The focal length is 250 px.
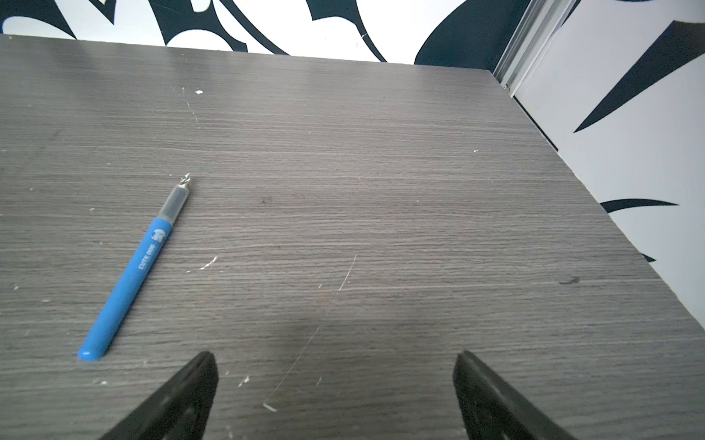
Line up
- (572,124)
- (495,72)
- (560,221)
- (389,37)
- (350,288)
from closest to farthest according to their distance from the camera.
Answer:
(350,288)
(560,221)
(572,124)
(389,37)
(495,72)

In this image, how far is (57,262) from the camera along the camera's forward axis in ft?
0.517

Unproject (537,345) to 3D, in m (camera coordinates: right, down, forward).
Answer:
(0.125, 0.072, 0.153)

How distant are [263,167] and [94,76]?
249 mm

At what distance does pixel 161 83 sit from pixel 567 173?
1.504ft

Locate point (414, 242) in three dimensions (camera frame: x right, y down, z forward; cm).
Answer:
(5.9, 1.5, 18.9)

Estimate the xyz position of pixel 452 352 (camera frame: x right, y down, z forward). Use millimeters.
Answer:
(69, 72, 146)

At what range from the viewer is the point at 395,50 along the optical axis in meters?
0.392

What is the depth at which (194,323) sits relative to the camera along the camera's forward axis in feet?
0.471

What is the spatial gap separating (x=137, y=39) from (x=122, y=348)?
1.418ft

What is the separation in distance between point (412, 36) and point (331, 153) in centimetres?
27.5

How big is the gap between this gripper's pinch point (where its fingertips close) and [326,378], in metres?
0.048

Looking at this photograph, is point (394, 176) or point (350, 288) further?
point (394, 176)

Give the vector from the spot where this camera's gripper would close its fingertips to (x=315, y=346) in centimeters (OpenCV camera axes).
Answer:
(-1.1, 1.6, 4.7)

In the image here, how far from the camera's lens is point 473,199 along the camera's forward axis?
0.733ft

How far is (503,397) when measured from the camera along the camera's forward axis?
0.069 m

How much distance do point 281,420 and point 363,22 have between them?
0.446 meters

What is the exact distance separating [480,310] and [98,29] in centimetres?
57.2

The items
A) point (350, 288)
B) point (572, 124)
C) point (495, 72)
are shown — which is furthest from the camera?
point (495, 72)

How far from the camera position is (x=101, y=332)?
0.130m

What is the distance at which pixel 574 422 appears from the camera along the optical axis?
13.1cm

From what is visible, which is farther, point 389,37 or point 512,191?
point 389,37

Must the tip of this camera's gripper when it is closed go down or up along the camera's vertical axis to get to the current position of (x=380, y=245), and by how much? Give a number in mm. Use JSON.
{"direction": "up", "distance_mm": 34}

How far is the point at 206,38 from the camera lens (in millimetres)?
369

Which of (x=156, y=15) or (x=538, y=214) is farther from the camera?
(x=156, y=15)

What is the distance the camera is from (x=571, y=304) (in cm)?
17.1

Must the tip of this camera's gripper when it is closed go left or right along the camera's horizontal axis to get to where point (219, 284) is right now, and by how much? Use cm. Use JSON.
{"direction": "left", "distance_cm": 7.4}
